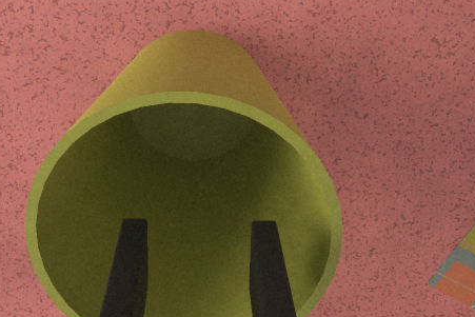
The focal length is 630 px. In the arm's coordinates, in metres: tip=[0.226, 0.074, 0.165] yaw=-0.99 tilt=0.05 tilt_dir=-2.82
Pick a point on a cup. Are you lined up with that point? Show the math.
Cup: pixel (183, 189)
Where the gripper would land: (203, 114)
Error right in the picture ≈ -0.007 m
Error up in the picture ≈ -0.024 m
Picture right, in the arm's axes = (cos(yaw), sin(yaw)) = (cos(-0.99), sin(-0.99)) = (0.549, -0.836)
Picture up, in the arm's axes = (-sin(yaw), cos(yaw)) = (0.836, 0.549)
Move = error right × picture right + error up × picture up = -0.007 × (0.549, -0.836) + (-0.024) × (0.836, 0.549) = (-0.024, -0.007) m
Goal = tip + move = (0.226, 0.074) + (-0.024, -0.007) = (0.202, 0.067) m
Distance to move = √((-0.024)² + (-0.007)²) = 0.025 m
Lined up (within 0.02 m)? 0.025 ≥ 0.02, so no
